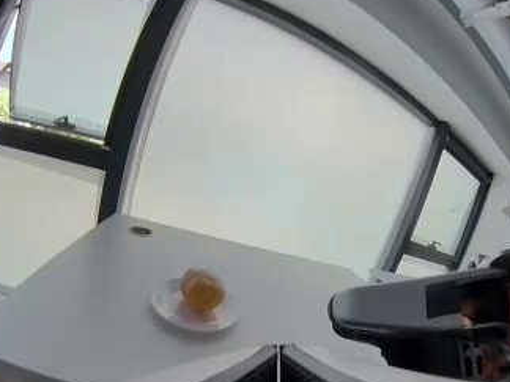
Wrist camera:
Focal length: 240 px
The real width of the food located at column 203, row 293 is roughly 7.0 cm.
